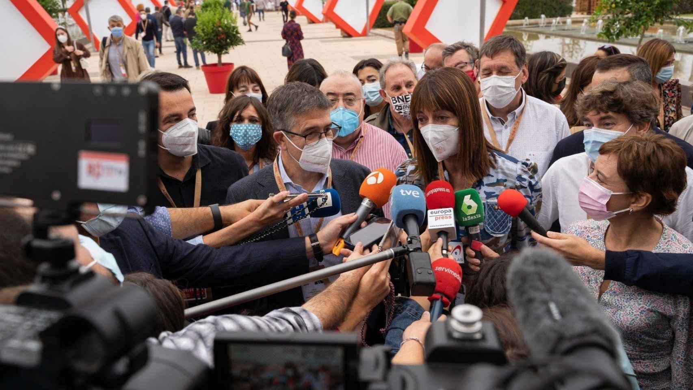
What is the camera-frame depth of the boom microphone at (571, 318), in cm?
89.1
